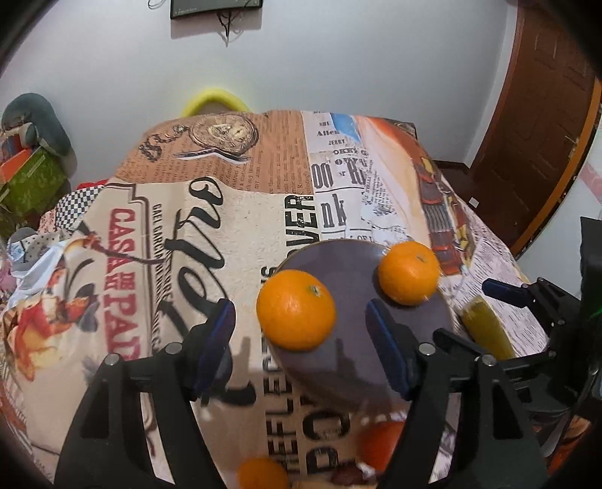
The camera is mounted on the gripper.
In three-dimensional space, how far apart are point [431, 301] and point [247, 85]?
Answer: 115 cm.
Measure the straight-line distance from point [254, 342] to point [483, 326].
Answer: 24 cm.
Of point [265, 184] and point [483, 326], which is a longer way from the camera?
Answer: Point [265, 184].
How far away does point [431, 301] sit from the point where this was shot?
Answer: 22 cm.
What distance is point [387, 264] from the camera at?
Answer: 22 cm.
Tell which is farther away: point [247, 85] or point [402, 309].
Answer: Point [247, 85].
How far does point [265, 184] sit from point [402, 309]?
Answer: 25 cm.
